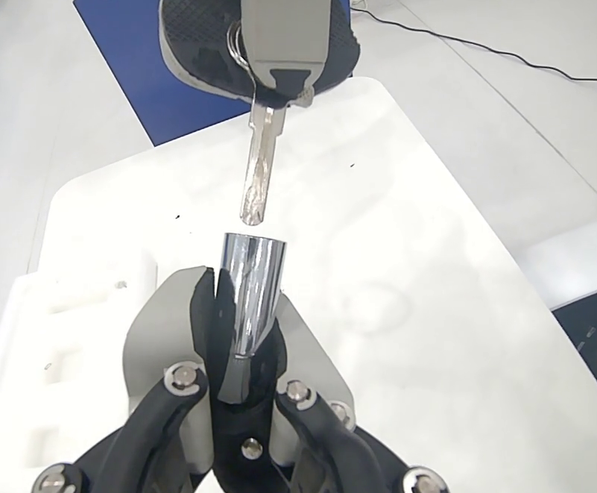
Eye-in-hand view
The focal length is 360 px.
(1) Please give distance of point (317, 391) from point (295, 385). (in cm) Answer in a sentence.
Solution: Measured in 3D, the distance from point (317, 391) to point (295, 385) is 0.6 cm.
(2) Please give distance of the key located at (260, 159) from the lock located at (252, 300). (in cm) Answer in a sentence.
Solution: Measured in 3D, the distance from the key located at (260, 159) to the lock located at (252, 300) is 4.2 cm.
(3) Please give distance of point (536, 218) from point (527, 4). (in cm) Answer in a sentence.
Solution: Measured in 3D, the distance from point (536, 218) to point (527, 4) is 131.3 cm.
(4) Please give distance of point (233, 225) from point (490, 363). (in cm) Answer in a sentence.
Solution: Measured in 3D, the distance from point (233, 225) to point (490, 363) is 33.2 cm.
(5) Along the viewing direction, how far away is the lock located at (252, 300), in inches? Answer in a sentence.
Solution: The z-distance from the camera to the lock located at (252, 300) is 3.8 in.
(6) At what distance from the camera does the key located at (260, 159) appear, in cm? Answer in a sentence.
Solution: The distance between the lens and the key located at (260, 159) is 11.0 cm.
